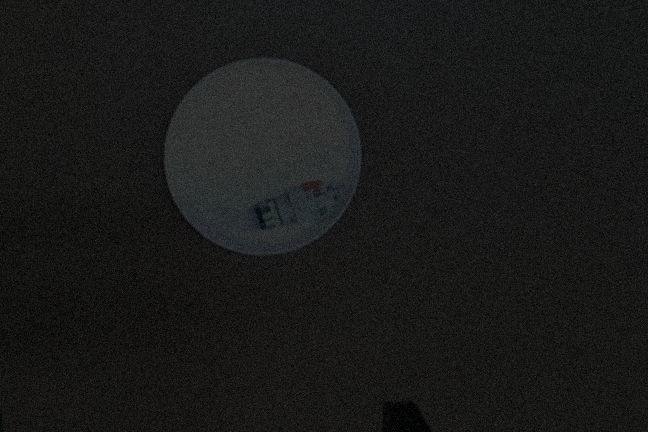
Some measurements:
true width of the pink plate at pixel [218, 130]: 18.7 cm
